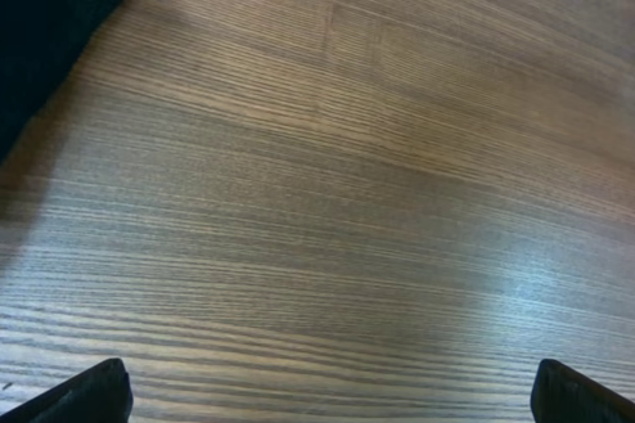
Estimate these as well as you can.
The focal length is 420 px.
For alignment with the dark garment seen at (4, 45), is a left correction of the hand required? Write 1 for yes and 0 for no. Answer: 1
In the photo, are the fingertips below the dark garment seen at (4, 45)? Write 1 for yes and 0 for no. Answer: 1.
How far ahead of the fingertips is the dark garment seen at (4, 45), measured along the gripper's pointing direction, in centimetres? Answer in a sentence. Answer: The forward distance from the fingertips along the tool axis to the dark garment seen at (4, 45) is 12.5 centimetres.
